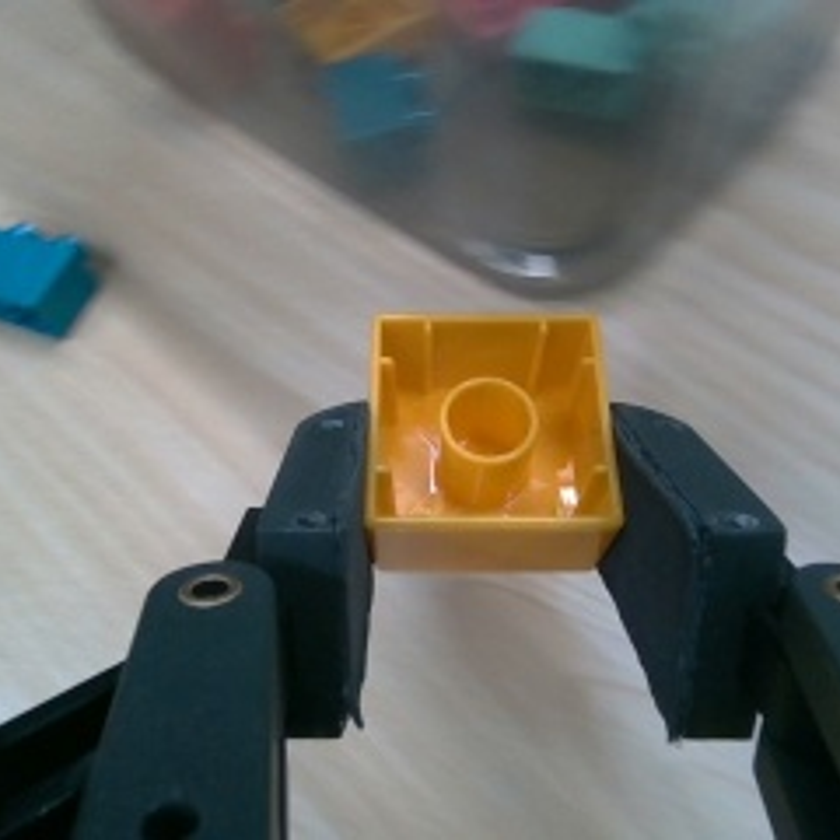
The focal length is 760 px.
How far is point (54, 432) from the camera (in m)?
0.182
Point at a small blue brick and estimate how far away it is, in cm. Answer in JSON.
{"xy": [19, 274], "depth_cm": 18.7}
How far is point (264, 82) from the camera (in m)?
0.229
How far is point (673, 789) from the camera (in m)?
0.128
